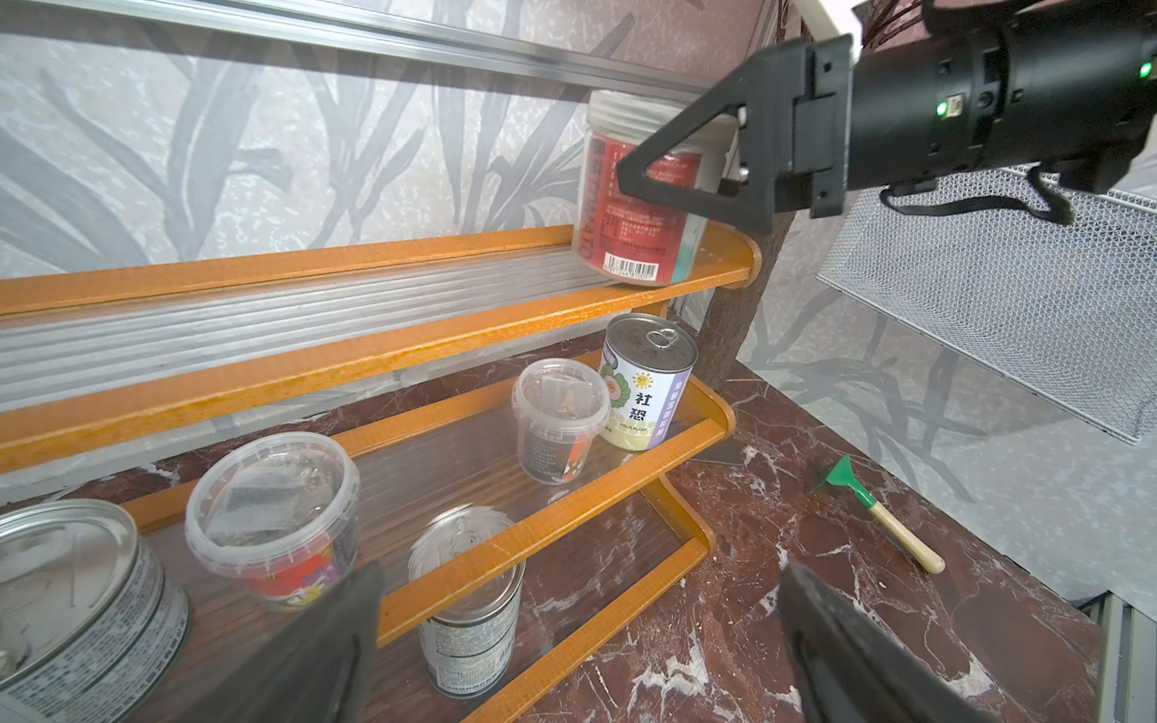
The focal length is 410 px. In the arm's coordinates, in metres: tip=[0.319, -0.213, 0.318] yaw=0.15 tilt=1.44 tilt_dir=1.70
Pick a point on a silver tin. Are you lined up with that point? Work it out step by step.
Silver tin: at (94, 616)
Spot straight below the gripper: below the image
Offset right in the image ≈ -0.168 m
Offset up in the image ≈ 0.024 m
Image right, in the arm's axes = (cos(yaw), sin(yaw)) = (cos(0.15), sin(0.15)) = (0.989, 0.149)
Image up, in the arm's axes = (-sin(yaw), cos(yaw)) = (-0.149, 0.989)
Move = offset right · image right + offset up · image up = -0.168 · (0.989, 0.149) + 0.024 · (-0.149, 0.989) = (-0.170, -0.001) m
New position = tip + move = (0.319, -0.213) + (-0.170, -0.001) = (0.149, -0.214) m
Length of the move = √((-0.170)² + (-0.001)²) = 0.170 m
Lined up (within 0.02 m)? 0.170 ≥ 0.02, so no
